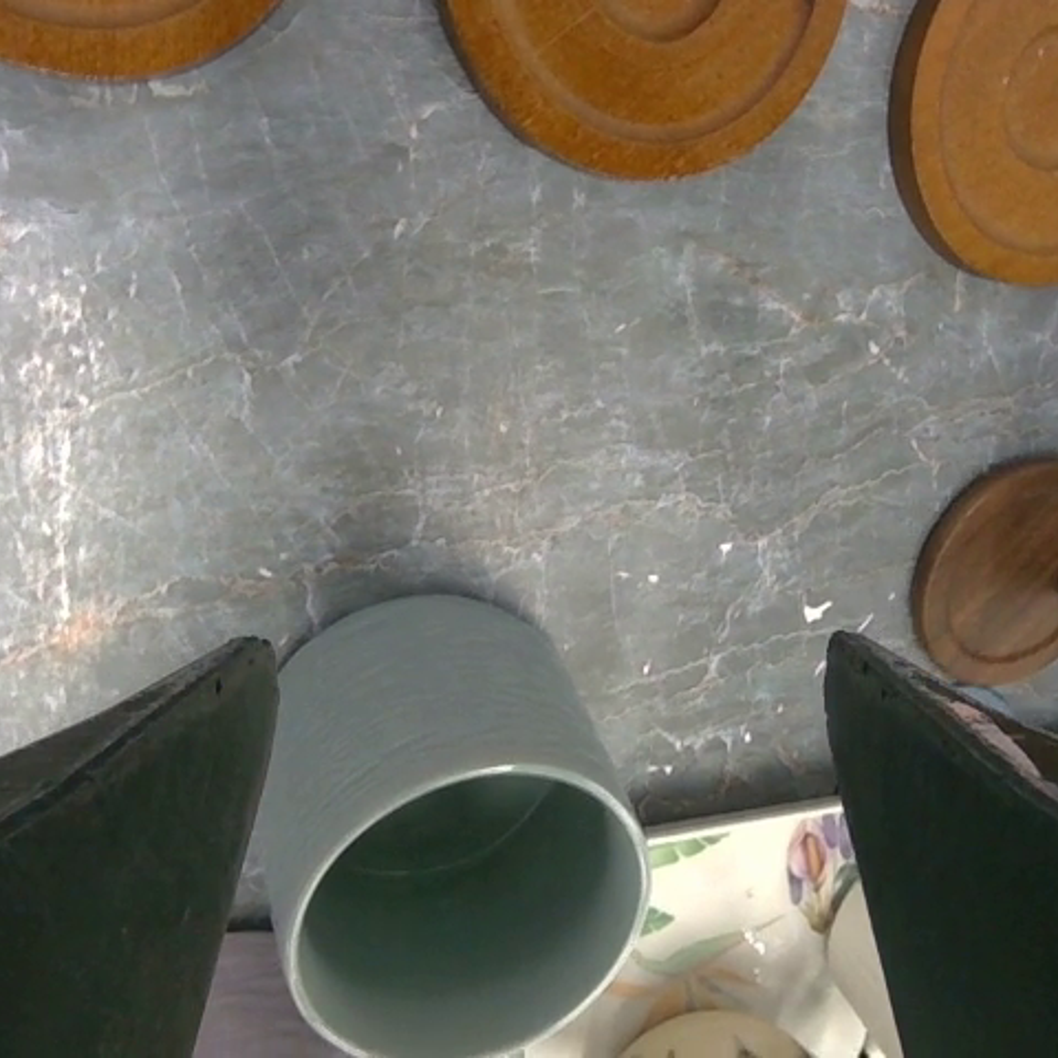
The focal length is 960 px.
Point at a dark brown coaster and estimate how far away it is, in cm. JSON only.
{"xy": [1026, 527], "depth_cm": 34.0}
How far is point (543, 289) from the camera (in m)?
0.27
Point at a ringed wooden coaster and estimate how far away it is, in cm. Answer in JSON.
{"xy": [642, 87], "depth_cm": 24.5}
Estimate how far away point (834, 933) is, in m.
0.37
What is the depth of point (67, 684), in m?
0.26
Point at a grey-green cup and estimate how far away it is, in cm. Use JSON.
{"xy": [448, 827], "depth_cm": 31.2}
